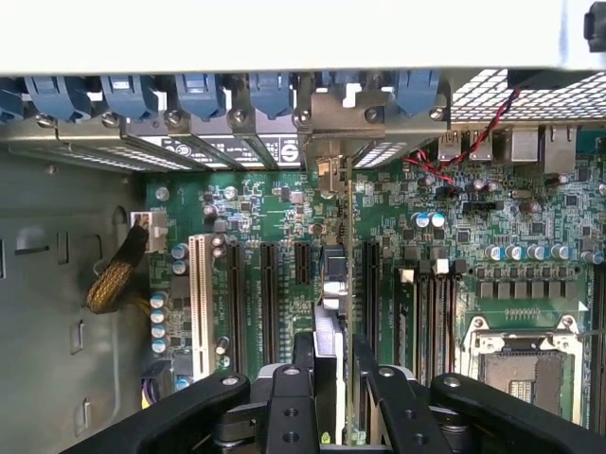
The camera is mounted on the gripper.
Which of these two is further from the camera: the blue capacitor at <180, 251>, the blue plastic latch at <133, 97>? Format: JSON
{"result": "blue capacitor"}
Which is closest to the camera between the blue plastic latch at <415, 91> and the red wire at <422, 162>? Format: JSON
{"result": "blue plastic latch"}
